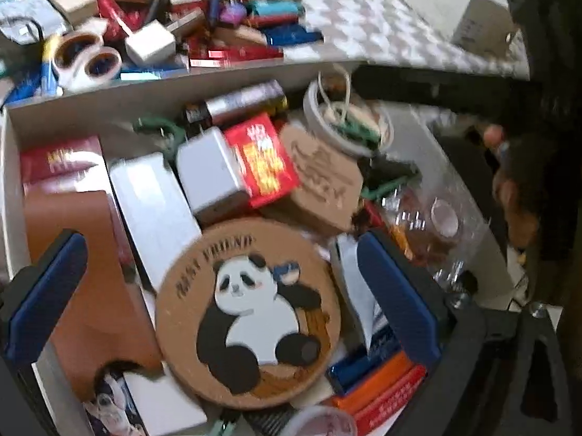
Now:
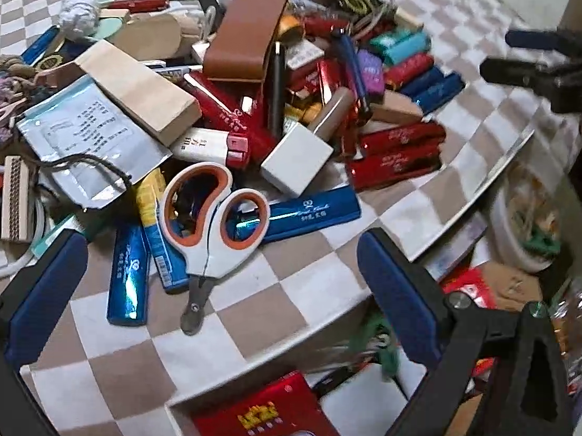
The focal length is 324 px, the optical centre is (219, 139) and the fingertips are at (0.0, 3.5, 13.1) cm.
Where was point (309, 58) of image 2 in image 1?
[190, 0]
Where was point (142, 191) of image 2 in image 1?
[47, 44]
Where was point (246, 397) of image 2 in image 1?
[58, 144]
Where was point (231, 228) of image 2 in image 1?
[92, 68]
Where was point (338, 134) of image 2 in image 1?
[187, 39]
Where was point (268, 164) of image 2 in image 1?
[129, 41]
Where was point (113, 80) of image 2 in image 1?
out of view
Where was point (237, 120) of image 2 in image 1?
[121, 20]
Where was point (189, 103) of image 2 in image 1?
[90, 1]
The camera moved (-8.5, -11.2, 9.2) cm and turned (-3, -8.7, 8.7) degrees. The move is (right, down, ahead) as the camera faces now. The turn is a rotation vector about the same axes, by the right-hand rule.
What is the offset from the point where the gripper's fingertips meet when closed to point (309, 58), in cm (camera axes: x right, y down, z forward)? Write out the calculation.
Match in image 1: (190, 0)
Lens distortion: too large to triangulate
Estimated depth: about 25.8 cm
Right of the camera: about 7.6 cm
Down from the camera: about -6.8 cm
From the fingertips = (right, down, depth) - fingertips = (7.6, -6.8, 25.8) - (0.0, 3.5, 13.1) = (7.6, -10.3, 12.7) cm
Between the fingers? no
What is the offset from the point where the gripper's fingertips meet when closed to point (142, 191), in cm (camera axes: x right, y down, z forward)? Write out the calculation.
Match in image 1: (47, 44)
Lens distortion: too large to triangulate
Estimated depth: about 18.8 cm
Right of the camera: about -4.6 cm
Down from the camera: about 3.1 cm
From the fingertips = (right, down, depth) - fingertips = (-4.6, 3.1, 18.8) - (0.0, 3.5, 13.1) = (-4.6, -0.4, 5.7) cm
Between the fingers? no
